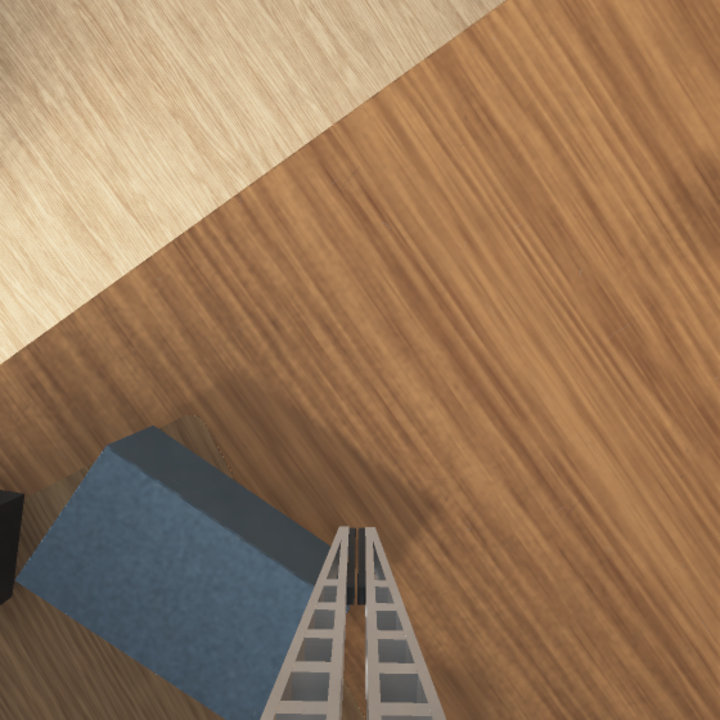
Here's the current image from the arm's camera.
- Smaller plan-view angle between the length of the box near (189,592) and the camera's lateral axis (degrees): 35°
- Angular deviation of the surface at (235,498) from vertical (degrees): 0°
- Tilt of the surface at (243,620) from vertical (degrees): 90°
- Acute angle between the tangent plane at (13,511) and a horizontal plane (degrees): 90°
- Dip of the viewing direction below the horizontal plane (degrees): 87°
